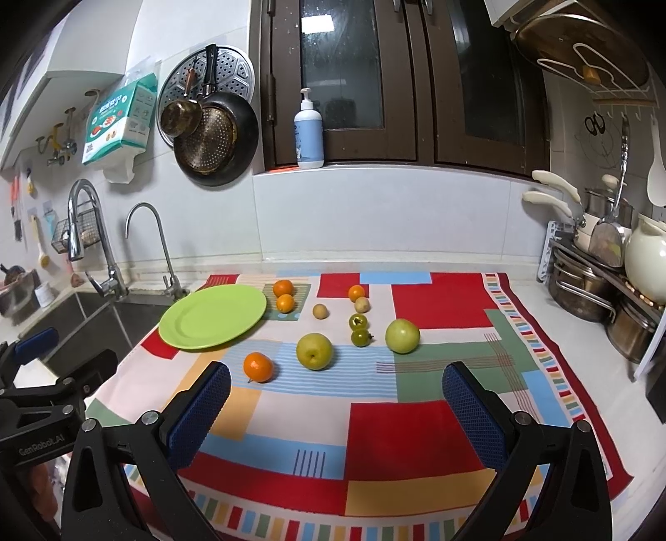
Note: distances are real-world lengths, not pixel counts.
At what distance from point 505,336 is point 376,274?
30.2cm

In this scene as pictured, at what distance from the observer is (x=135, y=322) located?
0.479 meters

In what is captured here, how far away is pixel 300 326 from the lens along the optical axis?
16.89 inches

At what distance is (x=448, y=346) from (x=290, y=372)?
235mm

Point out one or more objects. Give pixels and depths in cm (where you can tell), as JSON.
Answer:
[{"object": "kettle", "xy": [648, 260]}, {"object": "pale green apple", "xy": [402, 335], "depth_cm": 33.6}, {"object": "yellow-green apple", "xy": [314, 351], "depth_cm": 31.7}, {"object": "empty green plate", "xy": [213, 316], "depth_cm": 45.1}, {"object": "soap bottle", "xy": [309, 137], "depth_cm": 47.4}]

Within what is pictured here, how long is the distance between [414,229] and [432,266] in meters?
0.094

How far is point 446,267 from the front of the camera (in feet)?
1.800

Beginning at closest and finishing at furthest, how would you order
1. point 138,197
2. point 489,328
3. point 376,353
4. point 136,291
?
1. point 376,353
2. point 489,328
3. point 138,197
4. point 136,291

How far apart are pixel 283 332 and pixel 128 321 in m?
0.445

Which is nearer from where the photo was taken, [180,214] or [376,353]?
[376,353]

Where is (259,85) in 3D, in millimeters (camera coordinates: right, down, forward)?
(-184, -480, 456)

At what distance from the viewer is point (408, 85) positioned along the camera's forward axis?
44.2 cm

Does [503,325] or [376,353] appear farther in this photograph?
[503,325]

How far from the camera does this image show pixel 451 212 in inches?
20.06

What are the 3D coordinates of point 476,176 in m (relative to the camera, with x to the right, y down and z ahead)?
(0.306, -0.240, 0.464)

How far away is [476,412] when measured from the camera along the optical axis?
74 millimetres

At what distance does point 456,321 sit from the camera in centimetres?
41.0

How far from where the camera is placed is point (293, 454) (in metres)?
0.219
